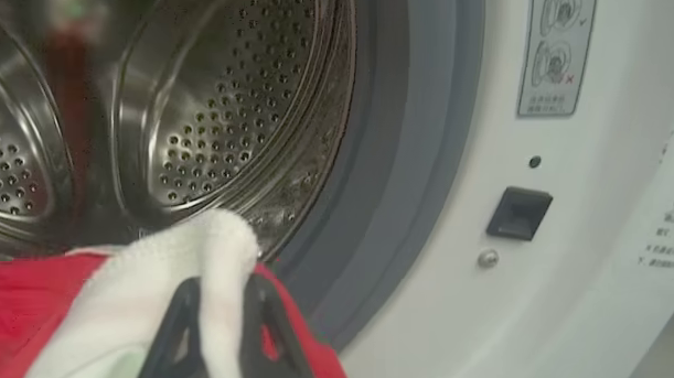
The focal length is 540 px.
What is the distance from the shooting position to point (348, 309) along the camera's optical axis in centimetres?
21.4

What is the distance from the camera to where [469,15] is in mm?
179

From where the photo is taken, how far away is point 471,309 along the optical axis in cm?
23.5

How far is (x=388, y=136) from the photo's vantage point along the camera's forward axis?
7.62 inches

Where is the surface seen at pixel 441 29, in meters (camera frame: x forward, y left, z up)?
(0.177, -0.030, 0.048)

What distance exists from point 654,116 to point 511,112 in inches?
1.83

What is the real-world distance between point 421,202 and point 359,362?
77 millimetres

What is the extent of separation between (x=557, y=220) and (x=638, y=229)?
0.029 meters

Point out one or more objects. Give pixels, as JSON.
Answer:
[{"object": "grey rubber ring", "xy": [434, 96]}]

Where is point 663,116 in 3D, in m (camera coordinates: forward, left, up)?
(0.203, -0.106, 0.023)

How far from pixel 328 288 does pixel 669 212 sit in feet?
0.425

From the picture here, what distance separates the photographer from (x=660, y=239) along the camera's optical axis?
0.759ft

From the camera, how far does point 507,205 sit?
21.7cm

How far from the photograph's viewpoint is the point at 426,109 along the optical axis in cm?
18.7

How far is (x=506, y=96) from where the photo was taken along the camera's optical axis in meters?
0.196
